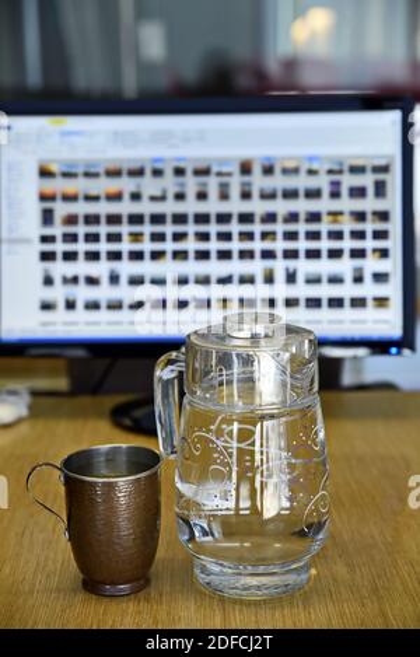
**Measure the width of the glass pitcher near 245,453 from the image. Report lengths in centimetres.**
11.2 centimetres

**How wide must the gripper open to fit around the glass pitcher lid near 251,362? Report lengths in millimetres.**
90 millimetres

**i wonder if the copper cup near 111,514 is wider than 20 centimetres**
no

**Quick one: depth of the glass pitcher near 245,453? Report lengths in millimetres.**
1077 millimetres

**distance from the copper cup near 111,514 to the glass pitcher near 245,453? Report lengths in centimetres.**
10.3 centimetres

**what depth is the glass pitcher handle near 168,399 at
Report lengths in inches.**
45.8 inches

